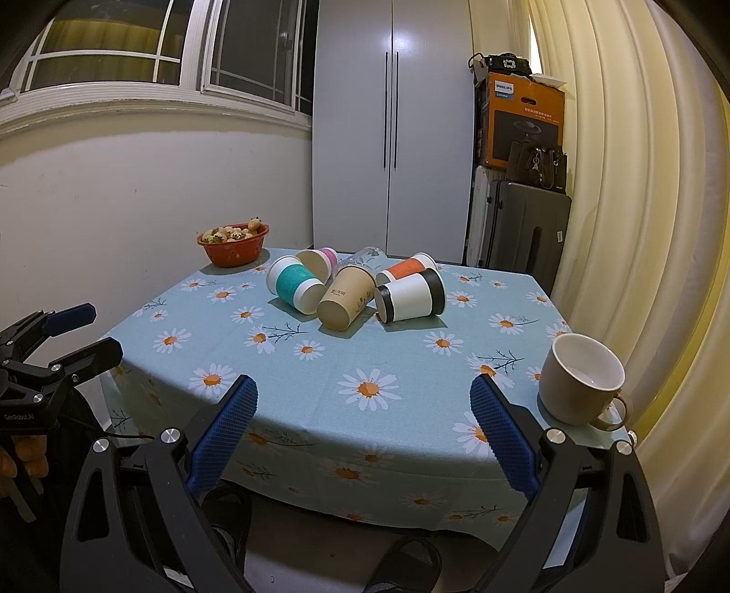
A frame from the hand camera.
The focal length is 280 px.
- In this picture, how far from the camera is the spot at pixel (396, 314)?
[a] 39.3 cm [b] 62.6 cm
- [a] 39.3 cm
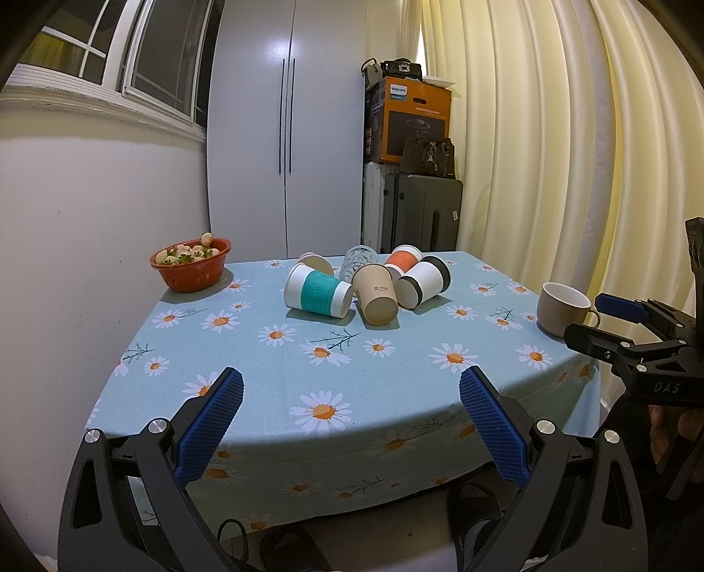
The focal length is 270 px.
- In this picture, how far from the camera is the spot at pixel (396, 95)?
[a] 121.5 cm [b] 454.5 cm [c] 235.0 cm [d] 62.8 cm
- [a] 121.5 cm
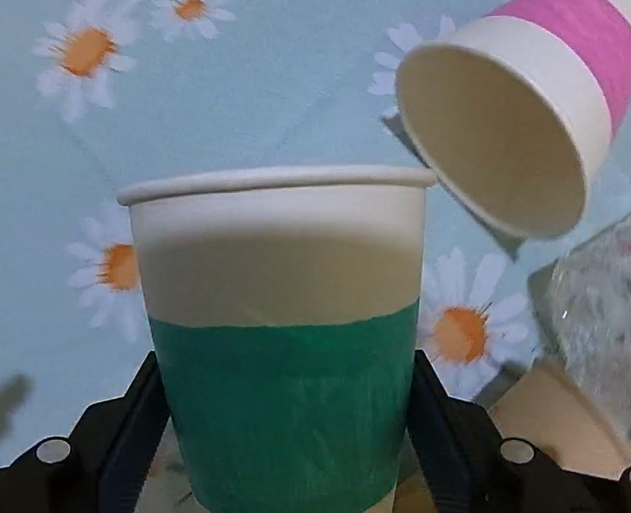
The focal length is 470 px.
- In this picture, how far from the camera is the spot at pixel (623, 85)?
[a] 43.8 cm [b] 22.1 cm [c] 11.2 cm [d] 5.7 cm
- [c] 11.2 cm
